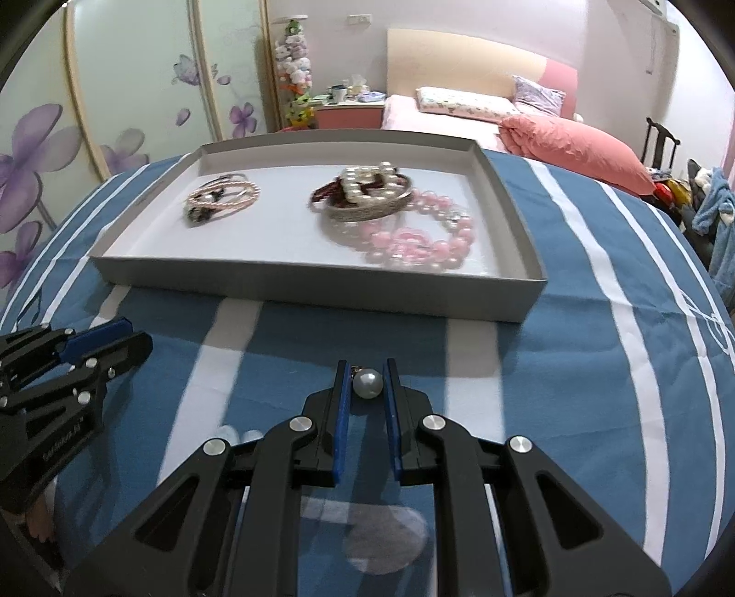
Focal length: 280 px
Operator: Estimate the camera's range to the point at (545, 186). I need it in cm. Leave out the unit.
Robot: 25.2
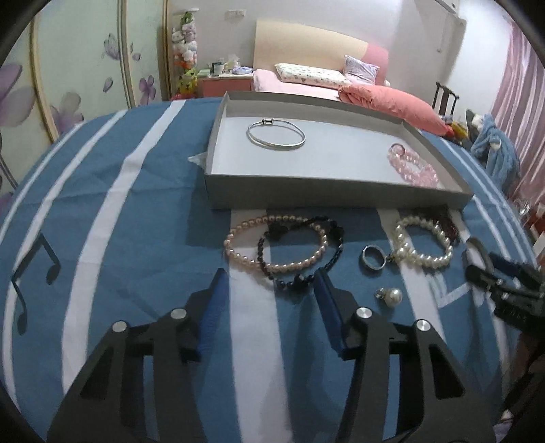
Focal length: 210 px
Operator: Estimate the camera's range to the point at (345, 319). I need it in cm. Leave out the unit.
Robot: 7.4
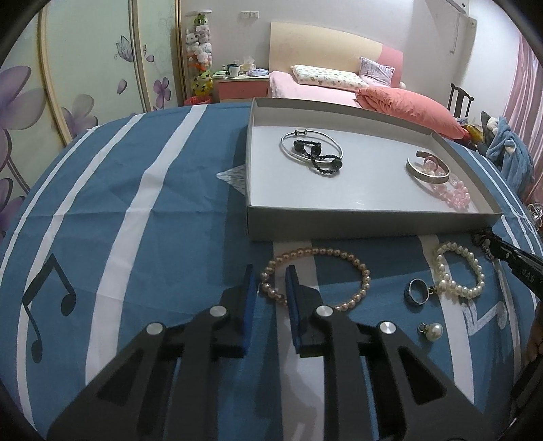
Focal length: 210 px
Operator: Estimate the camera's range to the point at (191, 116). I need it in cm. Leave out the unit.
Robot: 27.8
